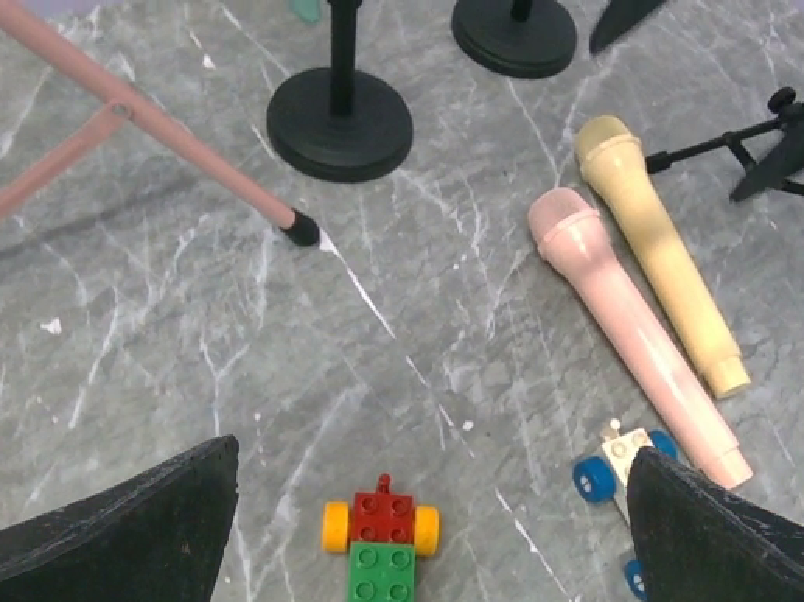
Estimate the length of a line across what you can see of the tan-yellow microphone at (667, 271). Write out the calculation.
Actual size ≈ 23.2 cm
Endpoints: (592, 121), (729, 395)
Apparent size = √((729 − 592)² + (395 − 121)²) = 306 px
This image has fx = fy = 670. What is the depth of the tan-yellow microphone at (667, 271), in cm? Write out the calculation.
Distance from the camera = focal length × actual size ÷ apparent size = 670 × 23.2 ÷ 306 = 50.8 cm
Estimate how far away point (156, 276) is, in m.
0.43
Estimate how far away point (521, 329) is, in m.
0.47
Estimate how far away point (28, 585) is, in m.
0.08
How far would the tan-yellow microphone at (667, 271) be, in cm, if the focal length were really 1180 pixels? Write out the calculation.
Distance from the camera = focal length × actual size ÷ apparent size = 1180 × 23.2 ÷ 306 = 89.5 cm
